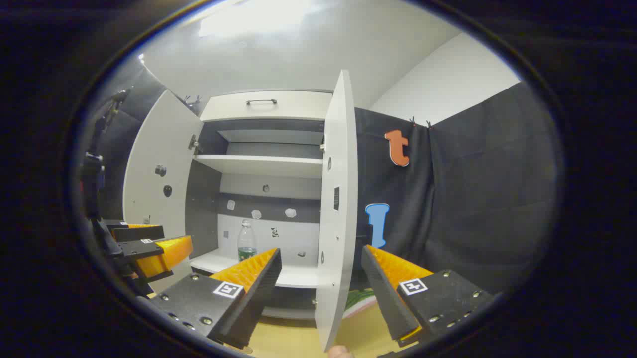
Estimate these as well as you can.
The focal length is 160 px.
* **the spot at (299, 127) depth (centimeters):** 54
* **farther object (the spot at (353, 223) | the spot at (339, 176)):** spot at (339, 176)
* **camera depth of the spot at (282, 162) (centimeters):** 50
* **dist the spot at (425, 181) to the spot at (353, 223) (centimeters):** 95
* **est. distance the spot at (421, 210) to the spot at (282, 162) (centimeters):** 90
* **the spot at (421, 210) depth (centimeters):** 86
